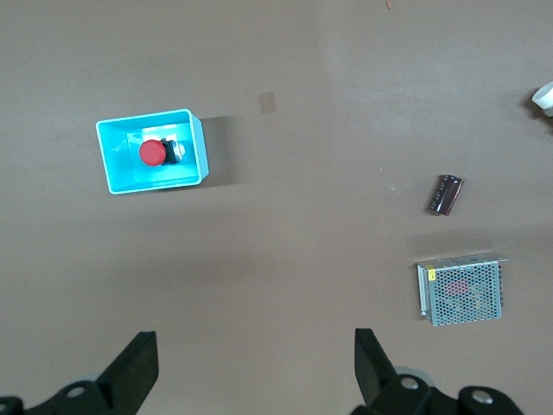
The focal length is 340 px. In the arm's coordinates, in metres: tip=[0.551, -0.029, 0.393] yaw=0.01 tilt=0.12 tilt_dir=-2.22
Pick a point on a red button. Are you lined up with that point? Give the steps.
Red button: pixel (152, 151)
Going straight down, the gripper lands at: (291, 203)
Offset right in the picture ≈ -0.197 m
Offset up in the picture ≈ 0.091 m
Picture right, in the arm's axes = (cos(yaw), sin(yaw)) = (cos(0.01), sin(0.01)) = (1.000, 0.010)
Picture up, in the arm's axes = (-sin(yaw), cos(yaw)) = (-0.010, 1.000)
Move = offset right × picture right + offset up × picture up = -0.197 × (1.000, 0.010) + 0.091 × (-0.010, 1.000) = (-0.198, 0.089) m
Goal = tip + move = (0.551, -0.029) + (-0.198, 0.089) = (0.353, 0.060) m
Length of the move = √((-0.198)² + 0.089²) = 0.217 m
Lined up (within 0.02 m)? 0.217 ≥ 0.02, so no
